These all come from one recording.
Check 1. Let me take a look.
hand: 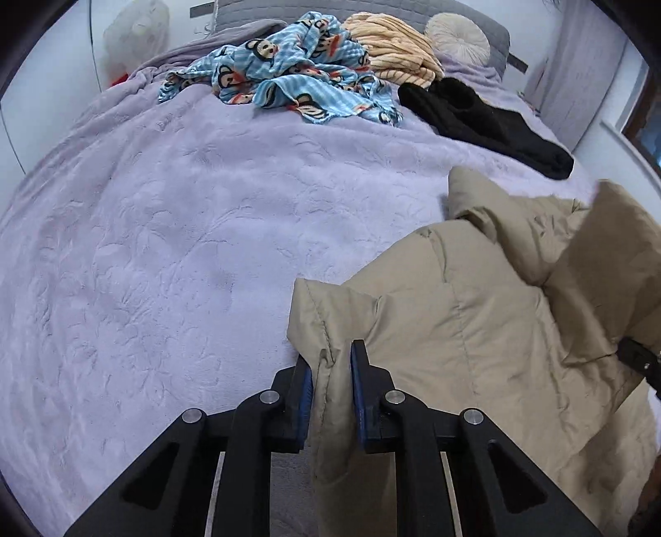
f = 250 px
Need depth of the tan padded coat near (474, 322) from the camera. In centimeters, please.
13.8
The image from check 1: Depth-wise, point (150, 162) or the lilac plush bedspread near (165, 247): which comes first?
lilac plush bedspread near (165, 247)
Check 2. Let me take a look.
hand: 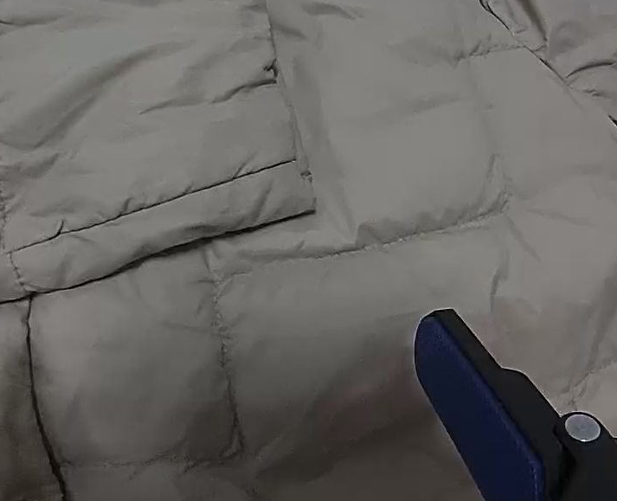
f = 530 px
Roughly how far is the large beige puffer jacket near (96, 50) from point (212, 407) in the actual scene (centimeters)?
11.2
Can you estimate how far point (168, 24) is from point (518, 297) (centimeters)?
13.9
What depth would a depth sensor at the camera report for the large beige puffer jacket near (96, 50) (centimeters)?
14.5
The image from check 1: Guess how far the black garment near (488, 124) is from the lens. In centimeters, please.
33.8
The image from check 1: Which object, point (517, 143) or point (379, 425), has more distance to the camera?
point (517, 143)
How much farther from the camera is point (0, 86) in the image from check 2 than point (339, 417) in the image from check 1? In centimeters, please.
4.0
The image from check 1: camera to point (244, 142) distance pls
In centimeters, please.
24.3
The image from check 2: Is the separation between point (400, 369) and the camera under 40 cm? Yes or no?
Yes
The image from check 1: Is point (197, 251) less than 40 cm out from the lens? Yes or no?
Yes
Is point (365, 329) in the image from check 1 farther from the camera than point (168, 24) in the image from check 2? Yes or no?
No
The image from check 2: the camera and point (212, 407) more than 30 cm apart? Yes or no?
No
